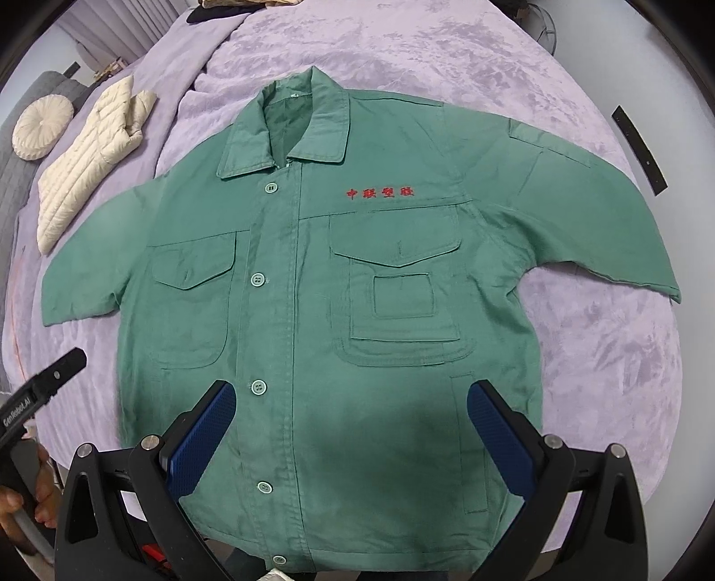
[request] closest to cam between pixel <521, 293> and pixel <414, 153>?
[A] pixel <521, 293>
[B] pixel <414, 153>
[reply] [A]
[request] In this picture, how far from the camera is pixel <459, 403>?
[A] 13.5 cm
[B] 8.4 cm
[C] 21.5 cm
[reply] [C]
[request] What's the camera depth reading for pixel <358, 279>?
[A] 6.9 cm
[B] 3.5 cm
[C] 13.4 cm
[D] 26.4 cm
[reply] [D]
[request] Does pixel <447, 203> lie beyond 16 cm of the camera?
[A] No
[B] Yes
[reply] [B]
